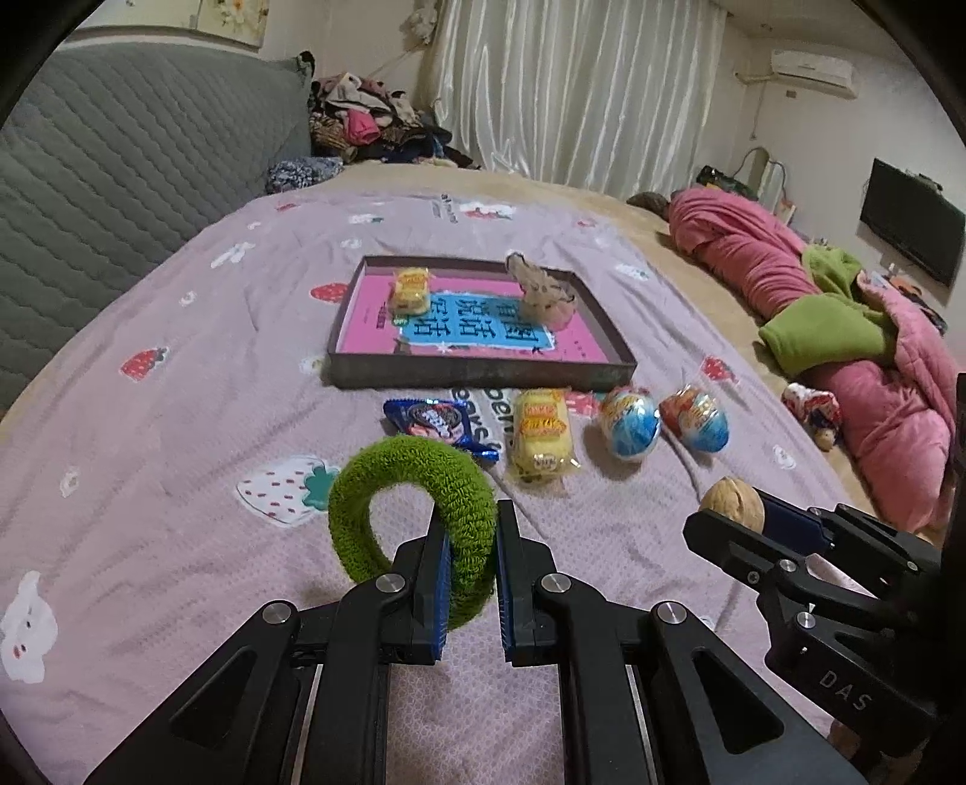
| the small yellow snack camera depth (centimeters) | 41 |
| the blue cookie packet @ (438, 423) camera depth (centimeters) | 27 |
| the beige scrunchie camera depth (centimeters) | 41 |
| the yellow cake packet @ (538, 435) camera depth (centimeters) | 27 |
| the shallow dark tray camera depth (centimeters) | 34 |
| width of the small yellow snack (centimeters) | 5 |
